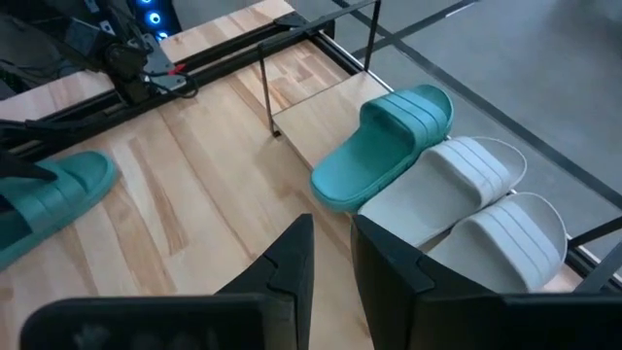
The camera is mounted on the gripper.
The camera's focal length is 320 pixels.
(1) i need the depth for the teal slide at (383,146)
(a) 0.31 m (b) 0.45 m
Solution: b
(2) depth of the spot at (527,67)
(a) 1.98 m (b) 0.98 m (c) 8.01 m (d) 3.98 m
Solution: a
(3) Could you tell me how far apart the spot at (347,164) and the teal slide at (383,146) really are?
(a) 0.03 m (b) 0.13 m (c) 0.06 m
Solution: c
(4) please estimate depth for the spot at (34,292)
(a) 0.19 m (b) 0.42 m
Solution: b
